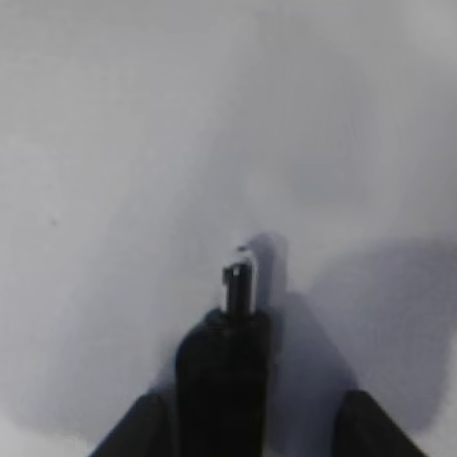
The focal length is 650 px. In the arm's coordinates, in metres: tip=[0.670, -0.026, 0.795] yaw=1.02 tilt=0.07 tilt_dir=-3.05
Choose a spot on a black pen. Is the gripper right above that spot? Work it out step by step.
Black pen: at (223, 448)
Going straight down, the gripper lands at: (247, 411)
Offset right in the picture ≈ -0.004 m
Offset up in the picture ≈ 0.000 m
Picture right, in the arm's axes = (cos(yaw), sin(yaw)) = (cos(1.02), sin(1.02)) = (0.523, 0.852)
Picture up, in the arm's axes = (-sin(yaw), cos(yaw)) = (-0.852, 0.523)
Move = offset right * picture right + offset up * picture up = -0.004 * (0.523, 0.852) + 0.000 * (-0.852, 0.523) = (-0.002, -0.003) m
Target = tip + move = (0.670, -0.026) + (-0.002, -0.003) = (0.668, -0.029) m
Length of the move = sqrt((-0.002)^2 + (-0.003)^2) = 0.004 m
Lined up (within 0.02 m)? 0.004 < 0.02, so yes
